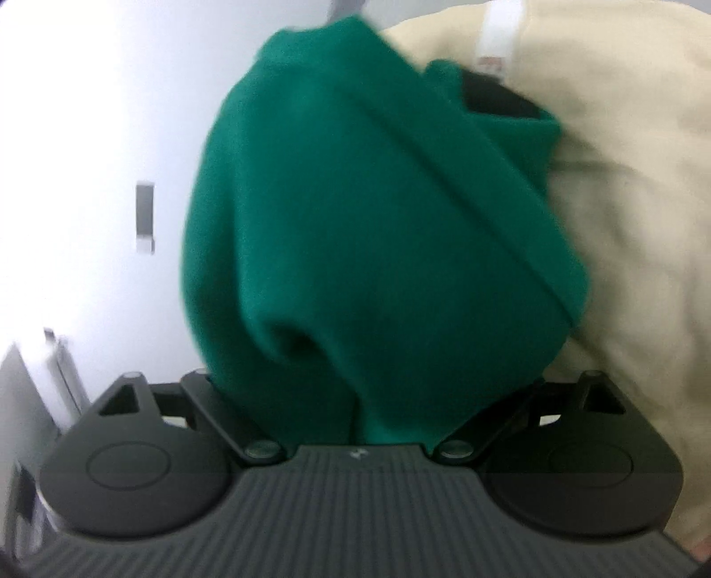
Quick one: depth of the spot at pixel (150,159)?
From the lens, the spot at pixel (150,159) is about 1060 millimeters away.

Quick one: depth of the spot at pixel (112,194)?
From the lens, the spot at pixel (112,194) is about 1059 millimeters away.

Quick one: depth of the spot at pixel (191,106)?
From the lens, the spot at pixel (191,106) is about 1024 millimeters away.

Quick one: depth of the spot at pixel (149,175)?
From the lens, the spot at pixel (149,175) is about 1088 millimeters away.

